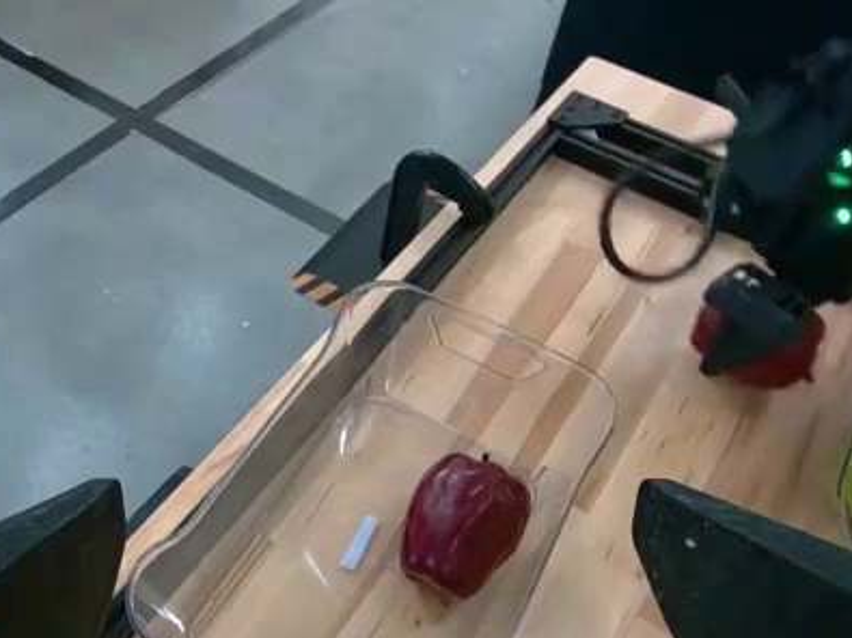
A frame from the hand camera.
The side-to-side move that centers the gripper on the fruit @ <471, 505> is 67 mm to the right.
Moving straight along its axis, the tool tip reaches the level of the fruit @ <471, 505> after 230 mm.
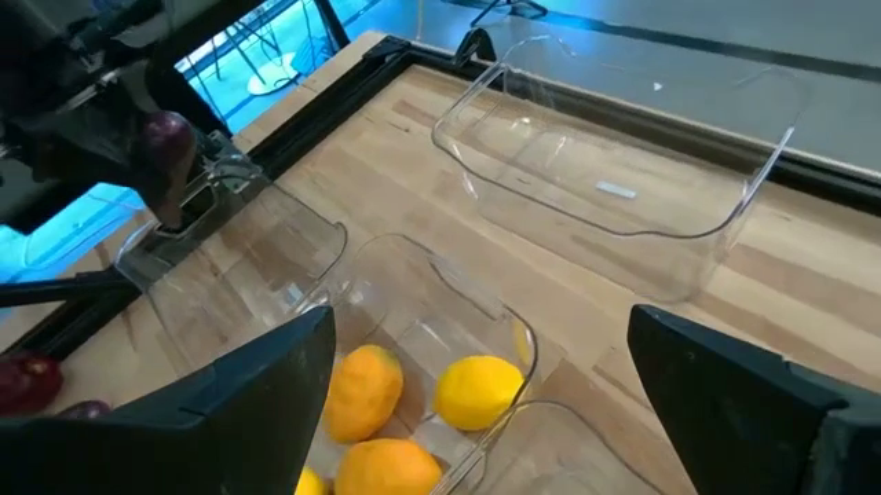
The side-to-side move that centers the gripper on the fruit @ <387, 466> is 52 mm to the left.
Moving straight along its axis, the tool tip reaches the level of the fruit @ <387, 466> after 132 mm.
